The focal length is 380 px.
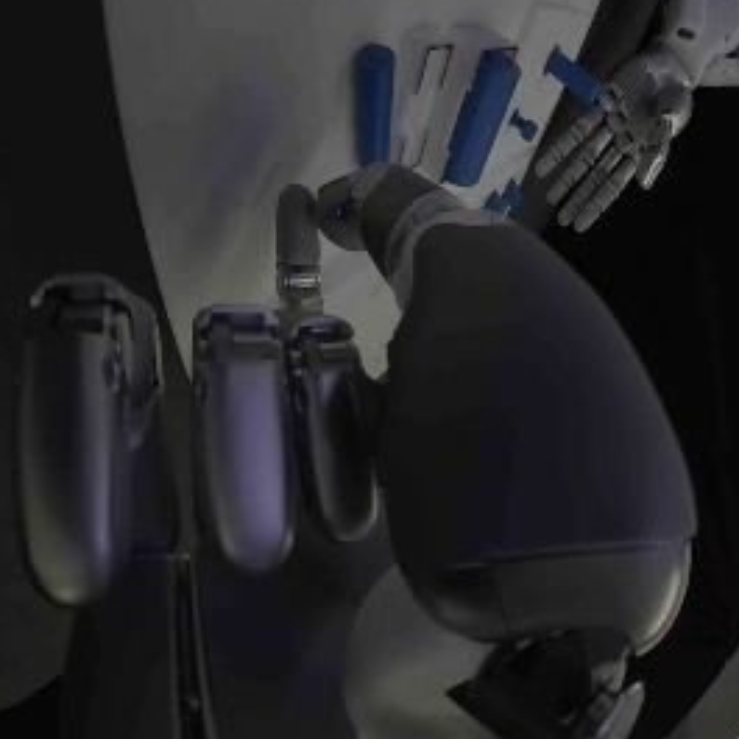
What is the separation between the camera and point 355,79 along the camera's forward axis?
124mm

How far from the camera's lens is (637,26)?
37.9cm

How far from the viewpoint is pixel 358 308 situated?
9.48 inches

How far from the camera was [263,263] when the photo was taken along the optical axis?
0.158 metres

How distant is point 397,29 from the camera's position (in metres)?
0.120

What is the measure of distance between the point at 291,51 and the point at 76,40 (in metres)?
0.065

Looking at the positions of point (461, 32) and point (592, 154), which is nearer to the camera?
point (461, 32)

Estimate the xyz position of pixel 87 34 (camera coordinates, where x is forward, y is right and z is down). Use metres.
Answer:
(0.058, -0.068, -0.059)

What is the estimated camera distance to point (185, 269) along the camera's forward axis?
0.127 metres

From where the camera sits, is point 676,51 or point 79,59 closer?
point 79,59

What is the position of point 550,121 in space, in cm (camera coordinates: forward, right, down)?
(33.3, 19.6, -20.5)

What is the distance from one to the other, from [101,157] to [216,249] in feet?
0.176

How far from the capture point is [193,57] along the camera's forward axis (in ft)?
0.258

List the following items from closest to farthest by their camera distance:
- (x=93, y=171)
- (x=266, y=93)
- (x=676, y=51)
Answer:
(x=93, y=171) < (x=266, y=93) < (x=676, y=51)

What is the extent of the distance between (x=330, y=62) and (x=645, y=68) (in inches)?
14.98

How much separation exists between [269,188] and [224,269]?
32 mm

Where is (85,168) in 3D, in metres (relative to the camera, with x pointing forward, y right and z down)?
(0.080, -0.080, -0.040)

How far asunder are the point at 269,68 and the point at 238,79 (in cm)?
1.1

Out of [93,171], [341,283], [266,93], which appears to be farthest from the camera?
[341,283]

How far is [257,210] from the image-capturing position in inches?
5.29

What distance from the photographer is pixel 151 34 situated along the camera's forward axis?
0.067 m

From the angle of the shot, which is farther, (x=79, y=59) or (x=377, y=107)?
(x=377, y=107)

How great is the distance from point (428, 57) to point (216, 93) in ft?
0.278
